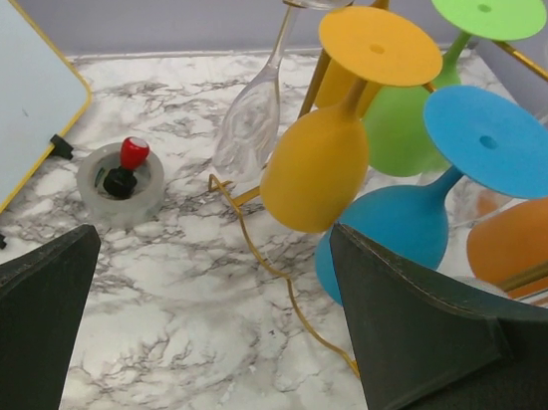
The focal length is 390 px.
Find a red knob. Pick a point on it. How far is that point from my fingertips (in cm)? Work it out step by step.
Where the fingertips would meet: at (214, 233), depth ≈ 14.9 cm
Red knob: at (135, 149), depth ≈ 48.7 cm
Forward = object depth - fingertip depth = 48.7 - 14.9 = 33.8 cm
Right of the fingertips ≈ -11.5 cm
Down from the fingertips ≈ -6.1 cm
Distance = √(forward² + right² + down²) = √(33.8² + (-11.5)² + (-6.1)²) = 36.2 cm
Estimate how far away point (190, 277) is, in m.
0.48
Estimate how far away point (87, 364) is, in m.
0.42
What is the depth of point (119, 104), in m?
0.62
